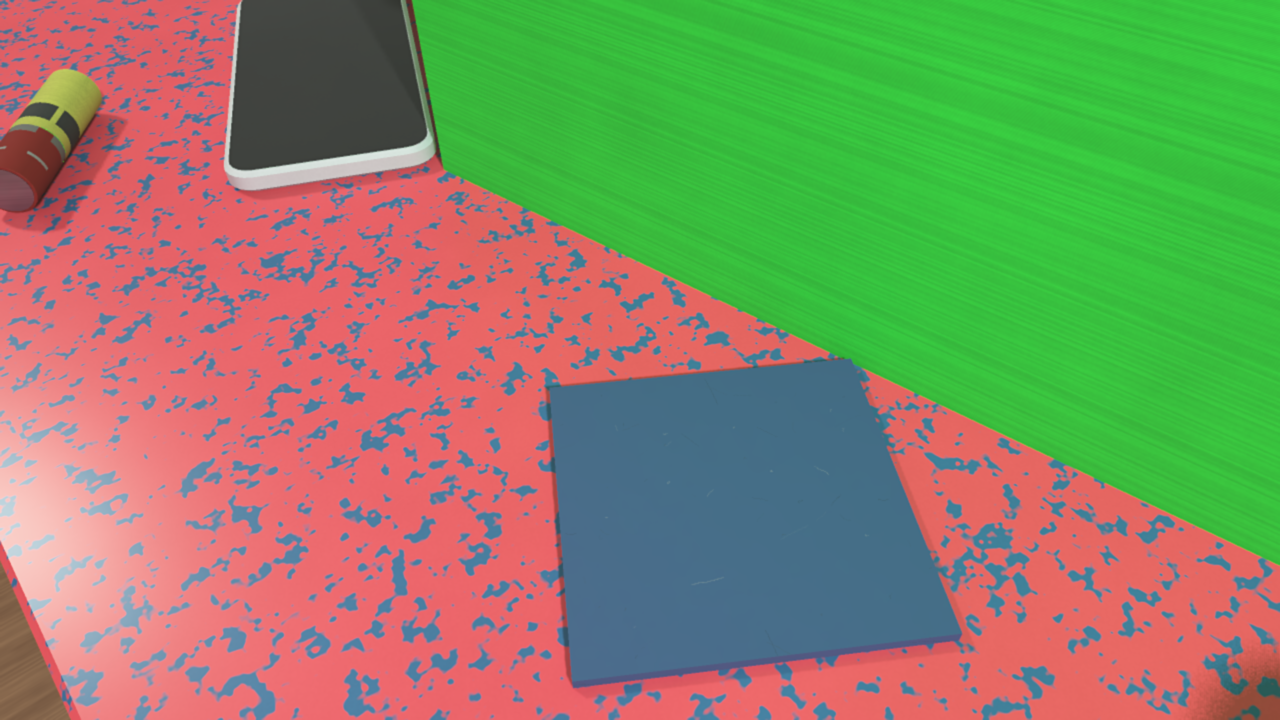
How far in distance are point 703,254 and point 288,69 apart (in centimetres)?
19.9

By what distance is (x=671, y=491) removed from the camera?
222 mm

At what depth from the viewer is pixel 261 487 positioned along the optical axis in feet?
0.746

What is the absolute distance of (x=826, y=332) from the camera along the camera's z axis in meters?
0.255

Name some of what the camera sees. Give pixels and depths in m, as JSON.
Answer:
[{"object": "tile", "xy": [735, 525], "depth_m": 0.215}]

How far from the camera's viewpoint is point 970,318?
222 mm

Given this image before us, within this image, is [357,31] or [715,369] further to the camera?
[357,31]

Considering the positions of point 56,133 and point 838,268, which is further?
point 56,133

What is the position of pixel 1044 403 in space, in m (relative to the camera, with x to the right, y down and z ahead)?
(0.098, 0.011, 0.224)

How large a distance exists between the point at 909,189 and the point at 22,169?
279mm

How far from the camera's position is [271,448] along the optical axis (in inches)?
9.30

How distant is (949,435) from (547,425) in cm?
10.4

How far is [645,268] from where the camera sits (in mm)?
286

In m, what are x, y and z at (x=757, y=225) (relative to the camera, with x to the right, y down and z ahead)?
(0.032, -0.036, 0.248)

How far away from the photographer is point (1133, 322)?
19.7cm

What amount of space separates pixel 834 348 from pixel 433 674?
13.6 cm

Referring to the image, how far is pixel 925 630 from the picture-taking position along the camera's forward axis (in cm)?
19.6

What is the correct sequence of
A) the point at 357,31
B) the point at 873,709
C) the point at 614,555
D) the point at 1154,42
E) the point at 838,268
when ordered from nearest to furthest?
the point at 1154,42 < the point at 873,709 < the point at 614,555 < the point at 838,268 < the point at 357,31
